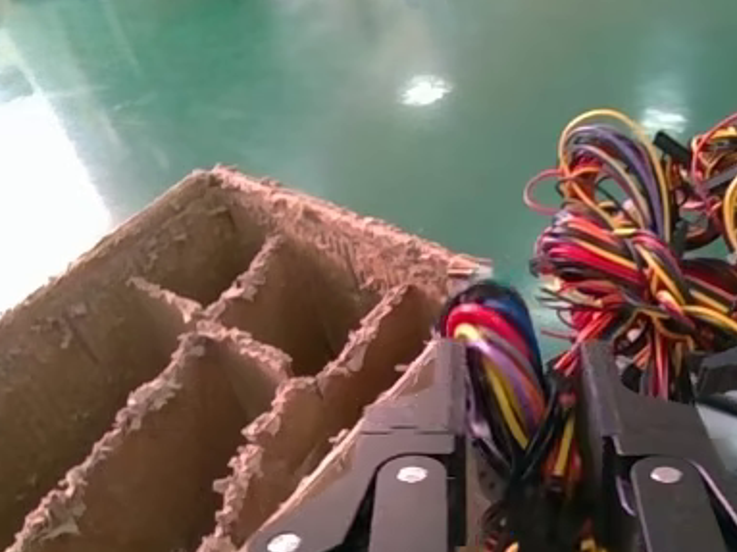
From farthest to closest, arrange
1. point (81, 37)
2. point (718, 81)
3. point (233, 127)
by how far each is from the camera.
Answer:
point (81, 37)
point (233, 127)
point (718, 81)

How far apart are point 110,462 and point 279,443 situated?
0.10 m

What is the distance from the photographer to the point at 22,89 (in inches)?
134.25

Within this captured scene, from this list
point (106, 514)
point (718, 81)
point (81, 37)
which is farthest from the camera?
point (81, 37)

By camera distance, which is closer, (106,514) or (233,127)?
(106,514)

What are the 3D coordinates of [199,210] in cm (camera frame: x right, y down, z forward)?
(-11.9, -4.5, 62.8)

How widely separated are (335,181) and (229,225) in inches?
70.78

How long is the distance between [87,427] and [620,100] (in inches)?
81.12

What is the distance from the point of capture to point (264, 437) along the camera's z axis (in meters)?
0.46

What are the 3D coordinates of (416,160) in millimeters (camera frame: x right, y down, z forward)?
(142, -320, 2402)

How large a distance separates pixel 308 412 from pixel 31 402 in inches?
7.83

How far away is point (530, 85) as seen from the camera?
252.6 centimetres

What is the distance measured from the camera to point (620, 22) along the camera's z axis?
266.2 centimetres

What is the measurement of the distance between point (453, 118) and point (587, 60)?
1.498 feet

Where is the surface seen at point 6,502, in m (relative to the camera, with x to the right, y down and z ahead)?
(-0.236, 0.150, 0.569)

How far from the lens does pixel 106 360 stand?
60.0 cm

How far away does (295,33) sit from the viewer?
3178 mm

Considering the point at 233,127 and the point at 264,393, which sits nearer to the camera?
the point at 264,393

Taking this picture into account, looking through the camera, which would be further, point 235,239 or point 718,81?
point 718,81

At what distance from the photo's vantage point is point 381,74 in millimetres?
2802

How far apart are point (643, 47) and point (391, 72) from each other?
800mm

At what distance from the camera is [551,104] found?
242.1 cm

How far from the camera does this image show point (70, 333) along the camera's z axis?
57.9 cm
